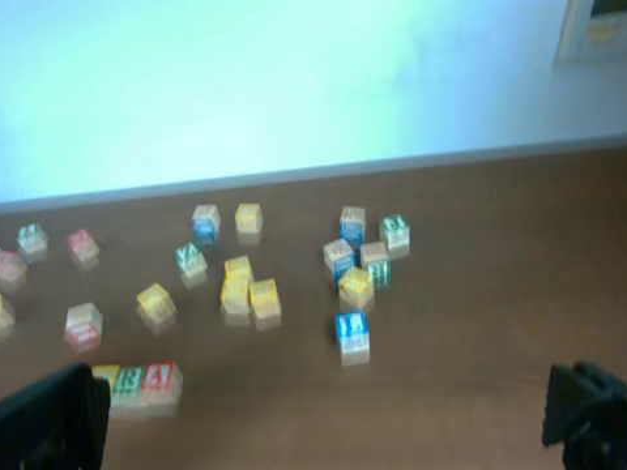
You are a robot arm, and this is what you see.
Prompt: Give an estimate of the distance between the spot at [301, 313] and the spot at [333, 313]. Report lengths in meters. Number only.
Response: 0.039

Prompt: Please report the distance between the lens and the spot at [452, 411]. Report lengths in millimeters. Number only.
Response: 396

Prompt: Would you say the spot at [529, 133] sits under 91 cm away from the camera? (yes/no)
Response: Yes

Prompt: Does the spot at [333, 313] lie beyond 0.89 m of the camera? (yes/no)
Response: No

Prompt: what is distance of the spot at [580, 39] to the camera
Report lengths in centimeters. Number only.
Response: 58.4

